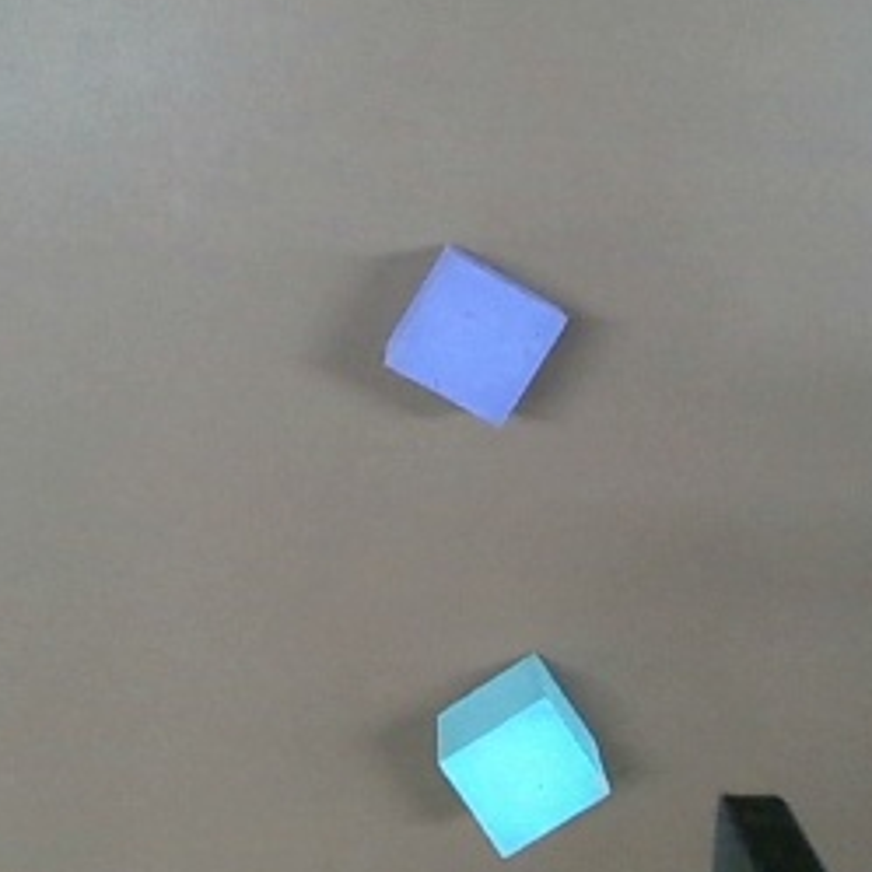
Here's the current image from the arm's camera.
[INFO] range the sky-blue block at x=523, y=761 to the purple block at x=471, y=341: 204 millimeters
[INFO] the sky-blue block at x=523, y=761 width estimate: 70 millimeters
